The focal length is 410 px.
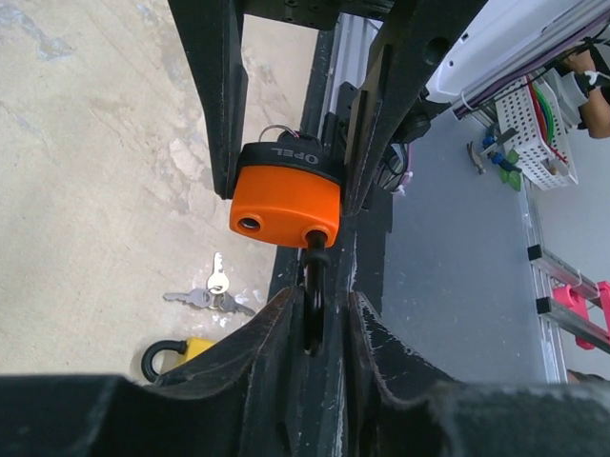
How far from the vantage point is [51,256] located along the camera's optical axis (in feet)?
1.03

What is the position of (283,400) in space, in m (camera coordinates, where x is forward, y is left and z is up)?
(0.094, 0.005, -0.039)

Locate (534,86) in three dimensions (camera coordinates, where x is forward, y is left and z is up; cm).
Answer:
(99.2, -58.4, 36.3)

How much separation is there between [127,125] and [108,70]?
0.06 m

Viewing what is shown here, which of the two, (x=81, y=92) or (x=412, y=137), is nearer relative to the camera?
(x=81, y=92)

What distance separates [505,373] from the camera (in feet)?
1.93

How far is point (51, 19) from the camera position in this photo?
381mm

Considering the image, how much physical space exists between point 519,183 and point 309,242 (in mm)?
843

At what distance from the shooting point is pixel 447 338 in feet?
1.76

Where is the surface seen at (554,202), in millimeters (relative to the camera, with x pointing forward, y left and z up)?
(2593, -1667, 176)

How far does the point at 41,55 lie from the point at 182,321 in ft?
0.83

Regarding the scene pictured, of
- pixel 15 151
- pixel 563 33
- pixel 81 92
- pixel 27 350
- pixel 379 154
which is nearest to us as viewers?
pixel 379 154

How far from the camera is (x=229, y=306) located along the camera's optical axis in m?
0.38

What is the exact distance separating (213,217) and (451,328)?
14.02 inches

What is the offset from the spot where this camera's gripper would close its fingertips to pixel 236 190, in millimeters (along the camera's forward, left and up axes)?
(16, 33, 40)

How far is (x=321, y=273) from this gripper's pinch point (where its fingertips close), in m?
0.009

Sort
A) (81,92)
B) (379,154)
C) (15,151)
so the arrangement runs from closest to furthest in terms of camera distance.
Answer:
(379,154) < (15,151) < (81,92)

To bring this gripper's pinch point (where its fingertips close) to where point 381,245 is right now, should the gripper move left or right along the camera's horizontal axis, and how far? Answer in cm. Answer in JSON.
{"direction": "right", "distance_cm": 9.3}

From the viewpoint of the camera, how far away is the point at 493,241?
0.71 m

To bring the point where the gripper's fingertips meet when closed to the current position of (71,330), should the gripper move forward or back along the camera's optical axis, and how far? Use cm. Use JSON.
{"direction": "forward", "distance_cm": 15.7}

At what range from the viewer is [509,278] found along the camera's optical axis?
69.6 centimetres

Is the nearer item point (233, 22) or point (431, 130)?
point (233, 22)

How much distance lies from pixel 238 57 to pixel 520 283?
0.72m

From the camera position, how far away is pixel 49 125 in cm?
34.7

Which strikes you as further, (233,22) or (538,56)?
(538,56)

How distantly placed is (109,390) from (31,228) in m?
0.33

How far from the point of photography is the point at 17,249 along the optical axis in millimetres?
304
